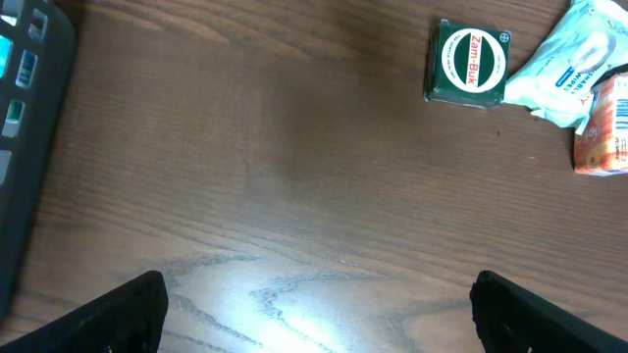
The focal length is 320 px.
Prompt: Relative to the teal packet near (583, 48), is steering to the right a move away from or toward it?
Response: Toward.

Prompt: A crop window starts centred on the image; to move it farther from the green tin near (467, 63), should it slide right or left?
Response: Left.

Prompt: Poking the teal packet near (583, 48) so it moves toward the image's vertical centre line: right or left side?
Response: Right.

